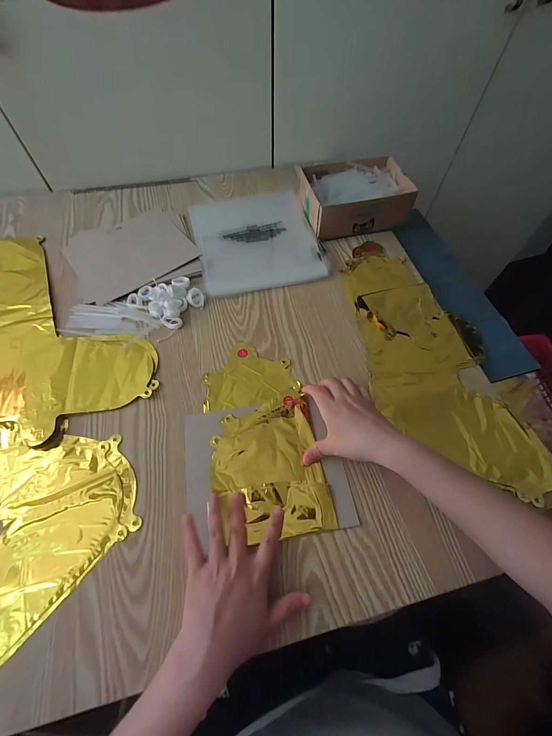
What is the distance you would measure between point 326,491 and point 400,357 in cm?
22.7

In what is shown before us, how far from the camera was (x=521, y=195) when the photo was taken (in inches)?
44.39

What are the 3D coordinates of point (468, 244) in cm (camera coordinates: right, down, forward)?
(79.1, -50.4, 133.3)

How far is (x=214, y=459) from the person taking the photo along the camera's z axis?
40.1cm

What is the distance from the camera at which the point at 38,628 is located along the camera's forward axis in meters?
0.327

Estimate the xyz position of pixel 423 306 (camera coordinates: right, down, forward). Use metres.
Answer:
(0.237, -0.098, 0.521)

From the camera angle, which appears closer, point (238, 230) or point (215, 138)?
point (238, 230)

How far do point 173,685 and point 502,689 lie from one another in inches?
25.33

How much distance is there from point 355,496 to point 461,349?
0.926 feet

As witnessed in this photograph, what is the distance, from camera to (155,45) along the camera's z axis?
0.553 metres

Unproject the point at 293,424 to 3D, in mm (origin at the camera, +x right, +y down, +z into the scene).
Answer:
(24, 74, 428)

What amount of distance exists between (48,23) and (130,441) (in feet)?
2.067

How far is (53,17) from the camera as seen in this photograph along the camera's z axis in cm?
48.1

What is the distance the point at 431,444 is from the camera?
1.415 ft

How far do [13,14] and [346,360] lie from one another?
691mm

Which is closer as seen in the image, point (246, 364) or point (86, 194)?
point (246, 364)

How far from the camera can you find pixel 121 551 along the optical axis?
1.180 feet

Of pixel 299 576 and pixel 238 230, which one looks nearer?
pixel 299 576

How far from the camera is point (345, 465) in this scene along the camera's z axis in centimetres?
40.8

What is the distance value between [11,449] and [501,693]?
2.861 feet

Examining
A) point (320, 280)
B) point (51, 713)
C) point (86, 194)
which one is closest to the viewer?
point (51, 713)

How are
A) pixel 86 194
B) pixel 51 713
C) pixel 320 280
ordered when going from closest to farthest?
pixel 51 713, pixel 320 280, pixel 86 194

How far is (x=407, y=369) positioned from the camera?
1.551ft
